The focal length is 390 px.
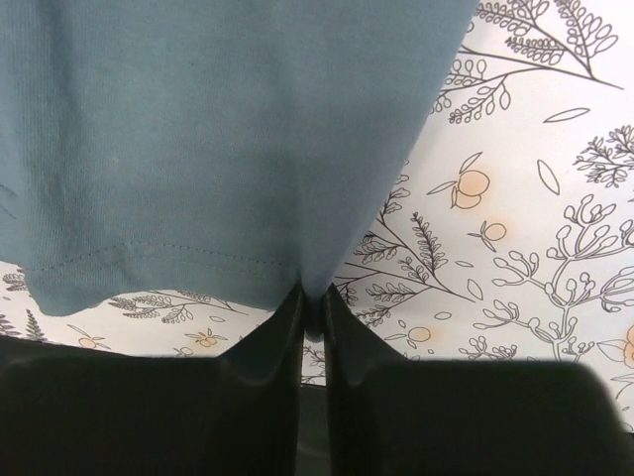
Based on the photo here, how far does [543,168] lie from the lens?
11.4 centimetres

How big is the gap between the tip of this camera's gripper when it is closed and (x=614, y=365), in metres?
0.13

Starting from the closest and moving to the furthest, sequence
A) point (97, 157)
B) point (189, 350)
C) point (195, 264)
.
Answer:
point (97, 157)
point (195, 264)
point (189, 350)

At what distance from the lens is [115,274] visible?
0.468 ft

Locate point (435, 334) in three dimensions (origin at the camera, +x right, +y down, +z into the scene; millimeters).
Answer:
(48, 38, 159)

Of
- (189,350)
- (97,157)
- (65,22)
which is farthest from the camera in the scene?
(189,350)

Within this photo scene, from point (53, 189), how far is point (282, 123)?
2.97 inches

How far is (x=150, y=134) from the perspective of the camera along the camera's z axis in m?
0.12

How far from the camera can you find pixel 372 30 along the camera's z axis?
0.315 ft

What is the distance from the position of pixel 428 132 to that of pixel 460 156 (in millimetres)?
12

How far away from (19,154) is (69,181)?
0.01m

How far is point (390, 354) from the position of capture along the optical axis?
0.08m

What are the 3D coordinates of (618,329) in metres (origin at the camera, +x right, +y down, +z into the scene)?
(0.114, 0.033, 0.146)

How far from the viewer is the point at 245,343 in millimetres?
89

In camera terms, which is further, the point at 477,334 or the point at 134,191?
the point at 477,334

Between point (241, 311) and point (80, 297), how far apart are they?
6.0 centimetres

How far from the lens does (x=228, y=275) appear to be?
5.83 inches

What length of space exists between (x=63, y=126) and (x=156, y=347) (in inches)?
4.42

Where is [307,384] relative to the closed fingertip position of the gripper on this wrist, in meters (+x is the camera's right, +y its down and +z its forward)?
(-0.003, 0.050, 0.040)

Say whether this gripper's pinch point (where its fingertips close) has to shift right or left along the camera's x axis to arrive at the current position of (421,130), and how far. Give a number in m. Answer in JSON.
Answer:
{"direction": "right", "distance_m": 0.031}

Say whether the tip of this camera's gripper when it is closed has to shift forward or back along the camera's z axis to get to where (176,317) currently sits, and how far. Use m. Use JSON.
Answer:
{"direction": "forward", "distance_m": 0.023}

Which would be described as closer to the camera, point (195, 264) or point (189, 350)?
point (195, 264)

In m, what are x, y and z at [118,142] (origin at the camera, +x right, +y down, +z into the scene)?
(-0.061, -0.031, 0.119)

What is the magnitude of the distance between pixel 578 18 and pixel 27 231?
6.60 inches

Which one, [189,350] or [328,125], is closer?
[328,125]

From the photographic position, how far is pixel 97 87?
110mm

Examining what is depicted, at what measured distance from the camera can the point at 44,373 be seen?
0.110 feet
